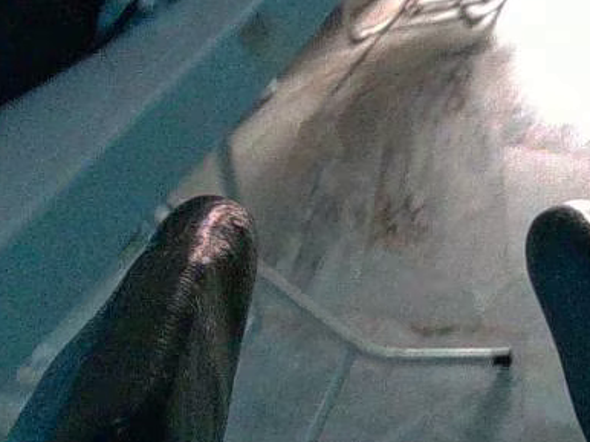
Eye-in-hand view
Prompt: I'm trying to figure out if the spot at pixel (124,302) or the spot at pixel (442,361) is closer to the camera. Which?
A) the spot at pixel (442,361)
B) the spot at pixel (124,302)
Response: B) the spot at pixel (124,302)

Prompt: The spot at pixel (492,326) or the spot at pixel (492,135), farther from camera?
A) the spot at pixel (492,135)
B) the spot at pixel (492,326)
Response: A) the spot at pixel (492,135)

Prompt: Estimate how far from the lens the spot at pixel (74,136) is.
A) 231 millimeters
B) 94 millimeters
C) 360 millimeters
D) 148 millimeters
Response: C) 360 millimeters

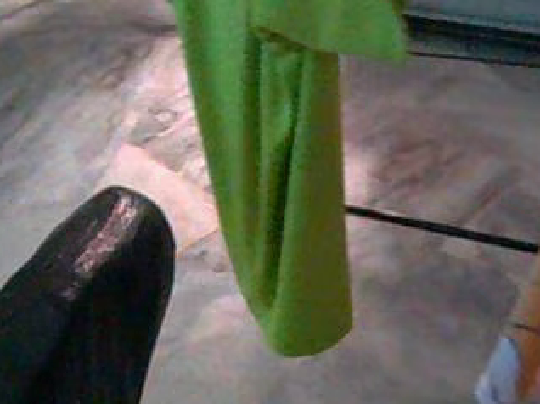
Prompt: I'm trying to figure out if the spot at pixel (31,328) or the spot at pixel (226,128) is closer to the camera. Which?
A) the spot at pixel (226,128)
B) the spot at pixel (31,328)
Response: B) the spot at pixel (31,328)

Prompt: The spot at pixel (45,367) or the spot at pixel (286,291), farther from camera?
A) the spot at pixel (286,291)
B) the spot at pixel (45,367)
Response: A) the spot at pixel (286,291)

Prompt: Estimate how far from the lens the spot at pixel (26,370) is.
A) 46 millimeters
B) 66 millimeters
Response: B) 66 millimeters

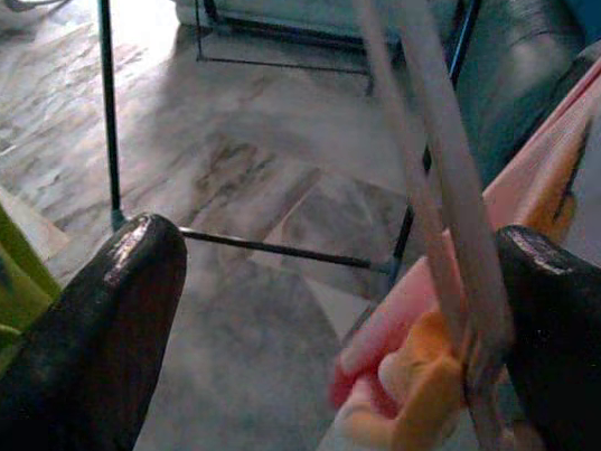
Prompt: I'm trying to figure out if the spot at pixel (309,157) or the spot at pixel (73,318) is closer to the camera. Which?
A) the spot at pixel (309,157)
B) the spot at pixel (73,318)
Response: B) the spot at pixel (73,318)

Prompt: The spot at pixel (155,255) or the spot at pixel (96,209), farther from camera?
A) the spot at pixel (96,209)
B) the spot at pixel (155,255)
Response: A) the spot at pixel (96,209)

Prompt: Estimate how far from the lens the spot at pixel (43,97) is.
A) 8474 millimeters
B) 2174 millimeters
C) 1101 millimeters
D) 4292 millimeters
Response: C) 1101 millimeters

